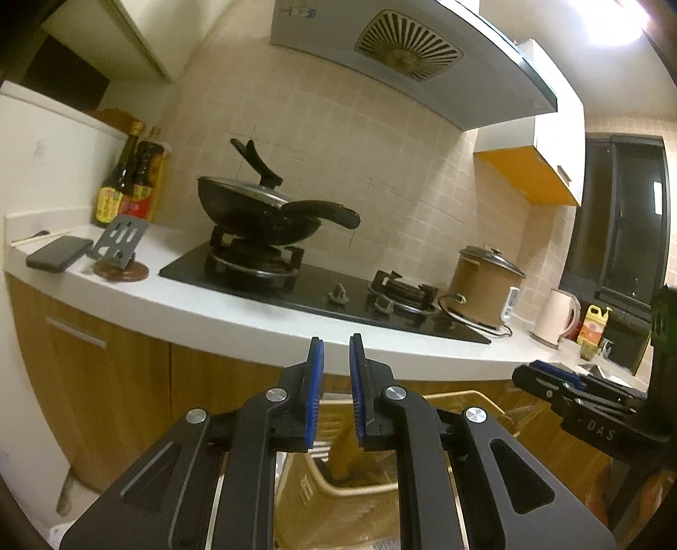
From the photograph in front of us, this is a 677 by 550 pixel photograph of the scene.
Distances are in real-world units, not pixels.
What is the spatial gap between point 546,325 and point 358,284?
857 millimetres

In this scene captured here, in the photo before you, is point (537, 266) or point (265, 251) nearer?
point (265, 251)

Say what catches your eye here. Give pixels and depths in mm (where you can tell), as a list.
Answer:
- tan plastic basket [470,398]: 213 mm
- lidded wok [258,212]: 449 mm
- black hob [322,292]
- white counter [237,313]: 316 mm
- dark phone [59,253]
- small slotted grey stand [123,241]: 258 mm

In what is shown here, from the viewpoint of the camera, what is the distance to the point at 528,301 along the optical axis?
1093mm

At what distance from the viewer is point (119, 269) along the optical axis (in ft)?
0.865

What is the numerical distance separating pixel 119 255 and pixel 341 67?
0.949m

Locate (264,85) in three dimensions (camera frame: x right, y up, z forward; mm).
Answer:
(-256, 677, 688)

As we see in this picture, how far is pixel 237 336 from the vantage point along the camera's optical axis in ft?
0.968

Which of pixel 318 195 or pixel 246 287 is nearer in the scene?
pixel 246 287

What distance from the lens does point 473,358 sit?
42.9cm

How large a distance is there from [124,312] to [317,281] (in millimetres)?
434

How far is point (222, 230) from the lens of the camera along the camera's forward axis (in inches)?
21.96

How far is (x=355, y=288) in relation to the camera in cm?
67.3

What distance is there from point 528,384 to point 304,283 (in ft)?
1.557

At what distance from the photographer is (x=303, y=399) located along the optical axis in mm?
80

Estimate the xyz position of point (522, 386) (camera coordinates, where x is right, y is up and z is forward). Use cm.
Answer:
(13.6, -7.8, 14.6)

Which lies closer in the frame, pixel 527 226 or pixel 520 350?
pixel 520 350

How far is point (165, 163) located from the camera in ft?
2.196
